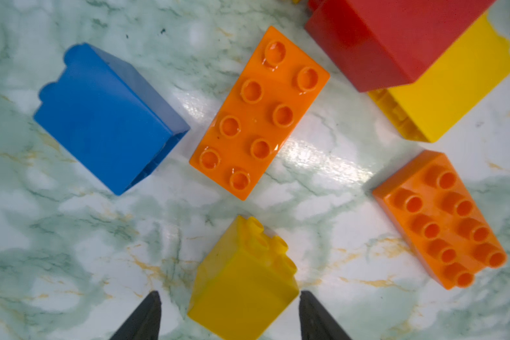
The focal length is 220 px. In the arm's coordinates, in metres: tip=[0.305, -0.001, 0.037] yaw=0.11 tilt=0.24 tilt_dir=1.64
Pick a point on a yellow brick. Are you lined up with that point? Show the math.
Yellow brick: pixel (246, 287)
Going straight down, the gripper lands at: (225, 302)
Error right in the image ~ 0.009 m
Error up in the image ~ 0.009 m
Image right, in the arm's axes = (cos(yaw), sin(yaw)) = (cos(0.11), sin(0.11)) = (0.994, 0.110)
Image up, in the arm's axes = (-sin(yaw), cos(yaw)) = (-0.110, 0.994)
Move = error right * image right + error up * image up = 0.009 * (0.994, 0.110) + 0.009 * (-0.110, 0.994) = (0.008, 0.010) m
Goal = tip + move = (0.305, -0.001) + (0.008, 0.010) = (0.313, 0.009) m
Distance to move = sqrt(0.008**2 + 0.010**2) = 0.013 m
Lined up (within 0.02 m)? 0.013 < 0.02, so yes
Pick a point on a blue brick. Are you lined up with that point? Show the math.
Blue brick: pixel (103, 112)
Going straight down, the gripper lands at: (225, 302)
Error right in the image ~ -0.042 m
Error up in the image ~ 0.075 m
Image right, in the arm's axes = (cos(yaw), sin(yaw)) = (cos(0.11), sin(0.11)) = (0.994, 0.110)
Image up, in the arm's axes = (-sin(yaw), cos(yaw)) = (-0.110, 0.994)
Move = error right * image right + error up * image up = -0.042 * (0.994, 0.110) + 0.075 * (-0.110, 0.994) = (-0.050, 0.070) m
Goal = tip + move = (0.305, -0.001) + (-0.050, 0.070) = (0.255, 0.069) m
Distance to move = sqrt((-0.050)**2 + 0.070**2) = 0.086 m
Lined up (within 0.02 m)? 0.086 >= 0.02, so no
